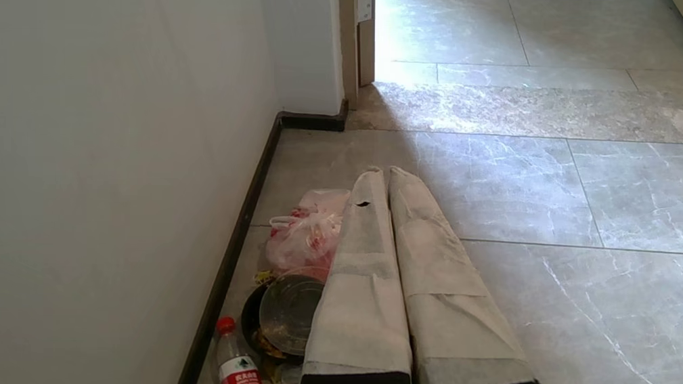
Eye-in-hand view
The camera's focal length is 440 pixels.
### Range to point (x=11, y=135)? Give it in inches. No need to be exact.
15 in

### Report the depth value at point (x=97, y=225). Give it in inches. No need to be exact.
20 in

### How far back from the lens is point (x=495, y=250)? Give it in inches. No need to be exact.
37 in

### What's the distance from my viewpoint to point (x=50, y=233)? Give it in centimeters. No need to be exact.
43 cm

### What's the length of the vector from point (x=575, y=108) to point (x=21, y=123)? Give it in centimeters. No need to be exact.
132 cm

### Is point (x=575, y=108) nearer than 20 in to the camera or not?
no

